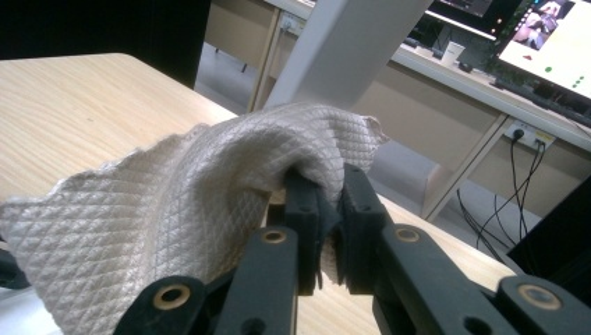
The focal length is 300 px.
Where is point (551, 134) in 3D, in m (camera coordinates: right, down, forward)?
(1.088, -0.140, 1.278)

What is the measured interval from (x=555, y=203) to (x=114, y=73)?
1771 millimetres

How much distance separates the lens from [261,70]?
1.757 m

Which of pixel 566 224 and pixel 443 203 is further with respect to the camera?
pixel 443 203

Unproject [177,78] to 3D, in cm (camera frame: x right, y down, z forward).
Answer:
(-54.6, -41.3, 140.7)

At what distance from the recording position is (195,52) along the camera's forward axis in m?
1.397

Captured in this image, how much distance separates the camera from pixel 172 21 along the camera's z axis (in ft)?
3.946

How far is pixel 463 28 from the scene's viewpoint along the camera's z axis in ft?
5.358

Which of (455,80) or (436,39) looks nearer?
(455,80)

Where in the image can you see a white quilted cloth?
[173,203]

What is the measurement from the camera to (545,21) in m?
1.447

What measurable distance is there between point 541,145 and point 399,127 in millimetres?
605

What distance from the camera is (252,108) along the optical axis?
1920 millimetres

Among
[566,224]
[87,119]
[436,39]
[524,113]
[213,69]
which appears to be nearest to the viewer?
[87,119]

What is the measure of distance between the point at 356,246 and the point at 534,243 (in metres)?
1.527

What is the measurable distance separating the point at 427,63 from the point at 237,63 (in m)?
1.895

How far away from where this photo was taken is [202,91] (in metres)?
2.129

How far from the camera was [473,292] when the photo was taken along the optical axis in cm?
5.4
